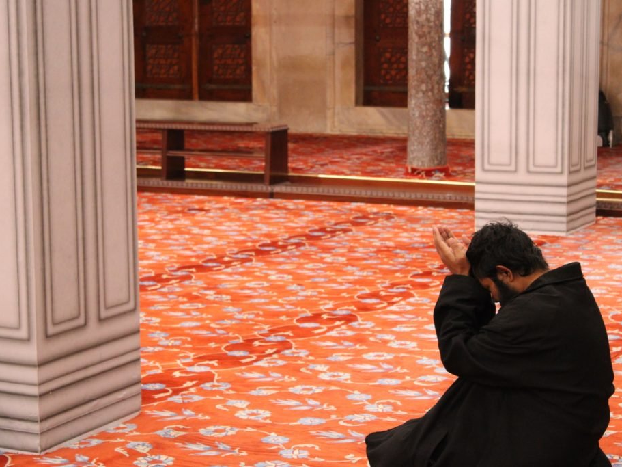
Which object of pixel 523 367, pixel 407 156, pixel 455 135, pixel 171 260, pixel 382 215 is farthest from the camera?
pixel 455 135

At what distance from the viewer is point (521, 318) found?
2.65 meters

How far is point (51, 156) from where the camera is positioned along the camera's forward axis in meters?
3.52

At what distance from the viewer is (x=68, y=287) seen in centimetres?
364

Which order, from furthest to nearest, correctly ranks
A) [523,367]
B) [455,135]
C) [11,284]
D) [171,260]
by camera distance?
[455,135] → [171,260] → [11,284] → [523,367]

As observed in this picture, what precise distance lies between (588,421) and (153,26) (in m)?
13.5

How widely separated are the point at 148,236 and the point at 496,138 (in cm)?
246

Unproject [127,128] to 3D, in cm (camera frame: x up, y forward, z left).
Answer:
(35, 388, 62)

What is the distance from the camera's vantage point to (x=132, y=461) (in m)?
3.50

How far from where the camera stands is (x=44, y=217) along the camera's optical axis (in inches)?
138

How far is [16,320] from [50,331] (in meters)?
0.11

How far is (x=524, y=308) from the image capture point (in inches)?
105

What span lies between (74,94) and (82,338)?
0.78 m

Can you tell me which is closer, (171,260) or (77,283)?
(77,283)

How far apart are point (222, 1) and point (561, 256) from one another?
9.11 meters

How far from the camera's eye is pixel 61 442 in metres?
3.67

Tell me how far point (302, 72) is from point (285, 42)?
456 millimetres

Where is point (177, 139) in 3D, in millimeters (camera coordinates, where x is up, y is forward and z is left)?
(869, 10599, 1234)

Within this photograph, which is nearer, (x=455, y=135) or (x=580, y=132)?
(x=580, y=132)

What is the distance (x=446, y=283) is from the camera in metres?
2.86

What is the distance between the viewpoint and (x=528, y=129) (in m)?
7.68

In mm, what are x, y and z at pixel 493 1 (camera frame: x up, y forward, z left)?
(1526, 7574, -1202)

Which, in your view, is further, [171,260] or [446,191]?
[446,191]
